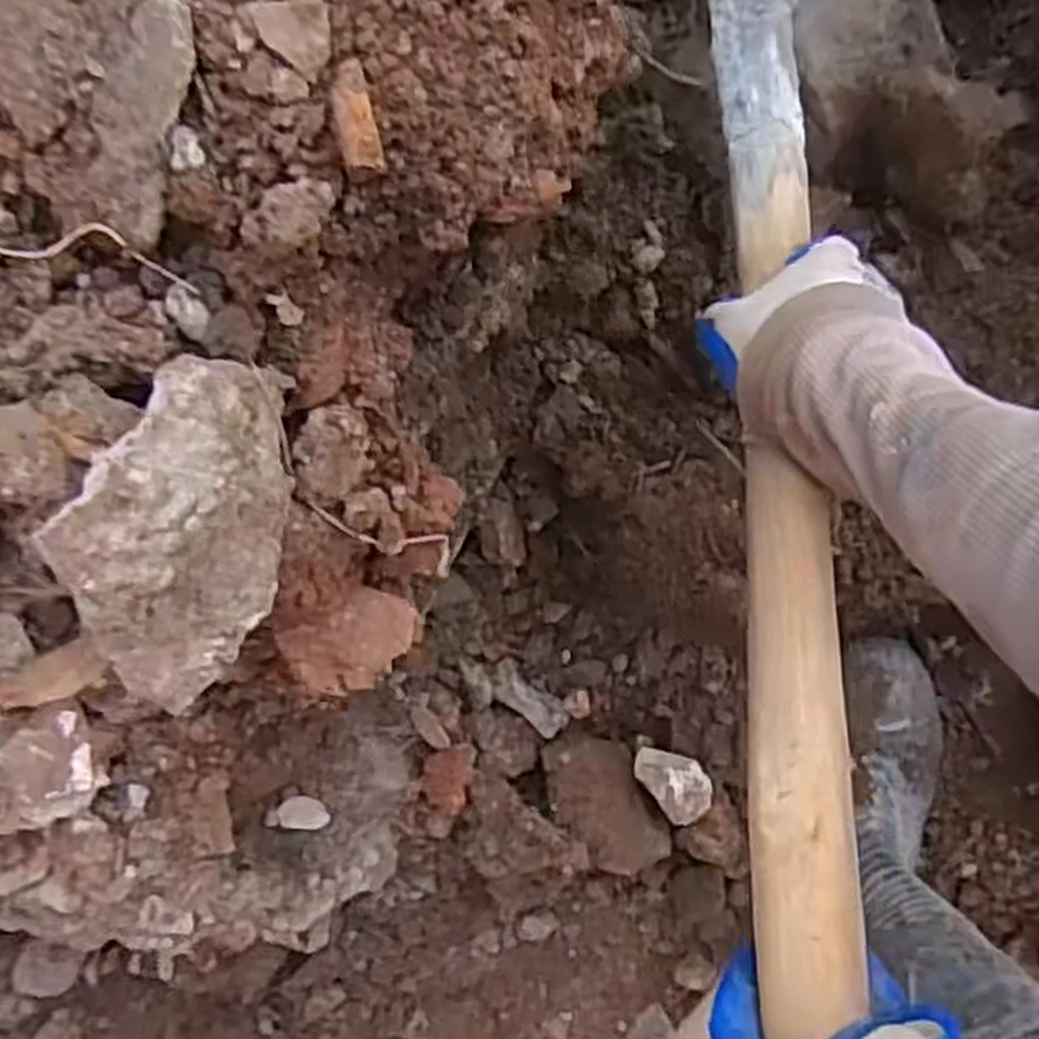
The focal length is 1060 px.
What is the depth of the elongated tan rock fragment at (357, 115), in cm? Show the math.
Edges: (343, 61), (370, 171)
Real span ~ 4.2 cm
Span in pixels = sqrt((370 - 343)**2 + (171 - 61)**2) = 113 px
Distance from the camera = focal length * real span / span in pixels = 1060 * 4.2 / 113 = 39.4 cm
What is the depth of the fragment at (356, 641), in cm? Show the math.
Edges: (292, 679), (416, 609)
Real span ~ 7.3 cm
Span in pixels = sqrt((416 - 292)**2 + (679 - 609)**2) = 142 px
Distance from the camera = focal length * real span / span in pixels = 1060 * 7.3 / 142 = 54.5 cm
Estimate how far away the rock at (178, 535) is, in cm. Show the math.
Edges: (281, 391), (94, 642)
Real span ~ 12.5 cm
Span in pixels = sqrt((281 - 94)**2 + (642 - 391)**2) = 313 px
Distance from the camera = focal length * real span / span in pixels = 1060 * 12.5 / 313 = 42.3 cm
